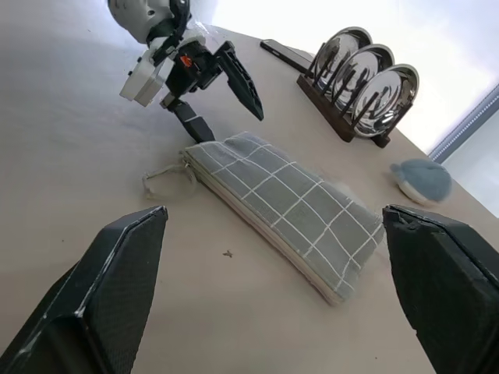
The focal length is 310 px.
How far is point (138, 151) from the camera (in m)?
0.317
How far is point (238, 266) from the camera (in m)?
0.269
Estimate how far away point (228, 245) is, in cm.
28.1
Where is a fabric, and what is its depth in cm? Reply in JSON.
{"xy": [330, 230], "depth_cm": 32.3}
